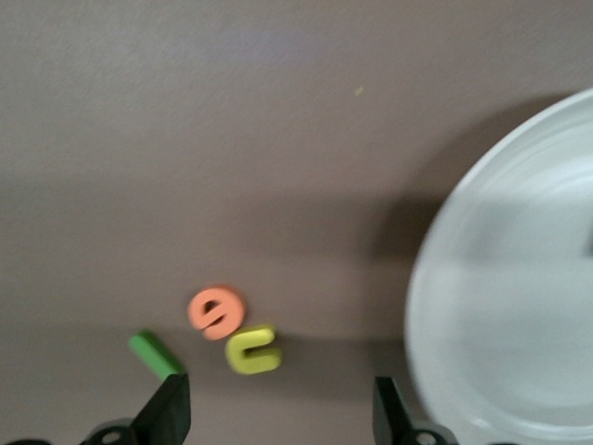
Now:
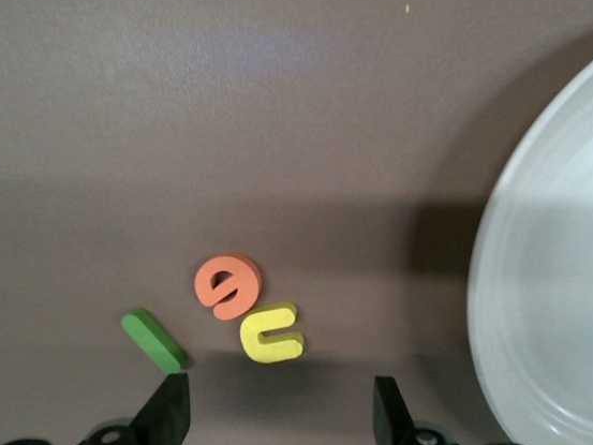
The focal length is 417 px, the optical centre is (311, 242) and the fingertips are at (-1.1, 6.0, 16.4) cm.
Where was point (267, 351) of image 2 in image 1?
[249, 365]
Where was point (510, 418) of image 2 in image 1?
[443, 414]
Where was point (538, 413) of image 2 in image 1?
[468, 409]
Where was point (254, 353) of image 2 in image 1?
[239, 366]
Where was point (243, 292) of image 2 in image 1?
[230, 317]
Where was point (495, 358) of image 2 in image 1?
[431, 356]
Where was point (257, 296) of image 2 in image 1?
[241, 320]
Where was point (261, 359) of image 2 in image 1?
[244, 372]
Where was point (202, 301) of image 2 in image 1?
[194, 325]
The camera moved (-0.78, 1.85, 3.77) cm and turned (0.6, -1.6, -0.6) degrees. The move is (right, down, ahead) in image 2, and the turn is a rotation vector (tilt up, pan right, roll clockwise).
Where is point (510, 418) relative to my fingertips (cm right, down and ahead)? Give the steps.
Match in image 1: (443, 414)
Lens distortion: small
With the camera's turn undone = (443, 414) rotated by (-0.6, 1.6, 0.6) degrees = (455, 422)
Disparity in x = 455 - 510 = -55 px
Pixels from centre = 455 - 311 = 144 px
Depth = (focal length * move right - pixels from centre * move ahead) / disparity = (417 * (-0.78) - 144 * 3.77) / (-55) = (-325.26 - 542.88) / (-55) = -868.14 / (-55) = 15.8 cm
Right of the camera: about 7.7 cm
Down from the camera: about 6.8 cm
From the fingertips = (right, down, depth) - fingertips = (7.7, 6.8, 15.8) - (-1.1, 6.0, 16.4) = (8.8, 0.8, -0.6) cm
Between the fingers? no
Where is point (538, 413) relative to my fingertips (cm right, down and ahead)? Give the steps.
Match in image 1: (468, 409)
Lens distortion: small
With the camera's turn undone = (468, 409) rotated by (-0.6, 1.6, 0.6) degrees = (480, 418)
Disparity in x = 480 - 538 = -58 px
Pixels from centre = 480 - 311 = 169 px
Depth = (focal length * move right - pixels from centre * move ahead) / disparity = (417 * (-0.78) - 169 * 3.77) / (-58) = (-325.26 - 637.13) / (-58) = -962.39 / (-58) = 16.6 cm
Right of the camera: about 9.2 cm
Down from the camera: about 6.9 cm
From the fingertips = (right, down, depth) - fingertips = (9.2, 6.9, 16.6) - (-1.1, 6.0, 16.4) = (10.3, 0.9, 0.2) cm
Between the fingers? no
